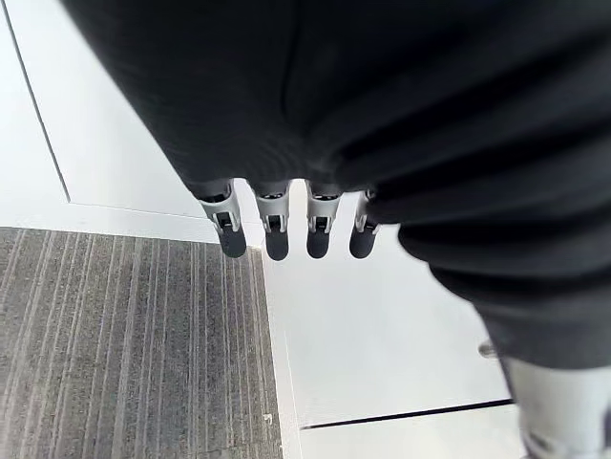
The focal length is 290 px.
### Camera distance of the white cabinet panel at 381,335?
Close to 311 mm.

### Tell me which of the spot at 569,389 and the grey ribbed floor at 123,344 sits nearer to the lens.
Should be the spot at 569,389.

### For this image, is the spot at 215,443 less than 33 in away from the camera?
yes

